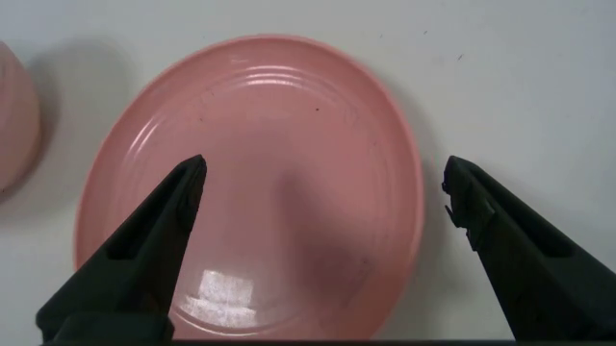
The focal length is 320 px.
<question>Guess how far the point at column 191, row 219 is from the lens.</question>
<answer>4 in</answer>
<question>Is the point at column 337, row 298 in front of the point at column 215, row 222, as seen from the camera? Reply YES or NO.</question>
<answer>YES</answer>
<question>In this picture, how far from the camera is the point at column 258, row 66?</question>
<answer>6 in</answer>
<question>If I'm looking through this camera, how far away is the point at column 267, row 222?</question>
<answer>6 in</answer>
